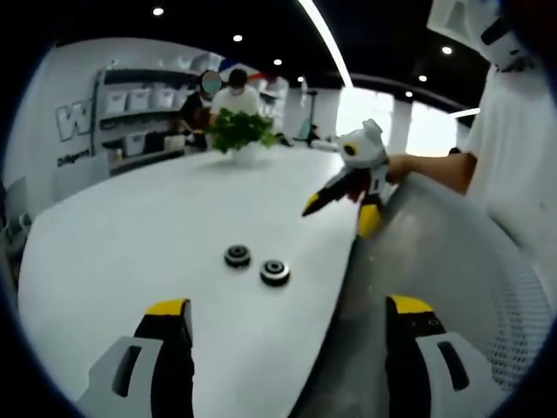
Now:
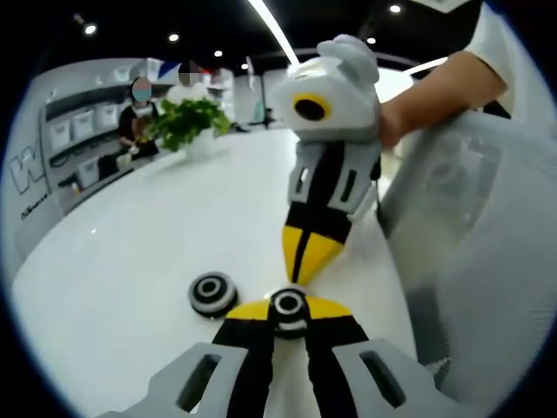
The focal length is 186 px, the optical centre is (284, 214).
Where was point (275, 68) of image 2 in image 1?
[329, 87]
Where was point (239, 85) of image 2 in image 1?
[292, 97]
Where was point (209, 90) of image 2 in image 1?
[262, 95]
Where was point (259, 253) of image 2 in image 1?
[269, 243]
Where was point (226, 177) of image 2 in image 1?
[262, 188]
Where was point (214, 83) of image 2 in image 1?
[269, 89]
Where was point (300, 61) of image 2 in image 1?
[354, 85]
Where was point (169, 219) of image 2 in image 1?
[215, 208]
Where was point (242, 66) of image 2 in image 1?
[298, 79]
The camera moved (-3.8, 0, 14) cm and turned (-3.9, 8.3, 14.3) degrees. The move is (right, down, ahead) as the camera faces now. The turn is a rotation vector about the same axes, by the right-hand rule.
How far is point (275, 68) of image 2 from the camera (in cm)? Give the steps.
Same point in image 1: (329, 87)
Lens distortion: too large to triangulate
Estimated depth ≈ 401.2 cm
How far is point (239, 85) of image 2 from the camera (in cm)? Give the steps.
Same point in image 1: (292, 97)
Lens distortion: too large to triangulate
Estimated depth ≈ 414.7 cm
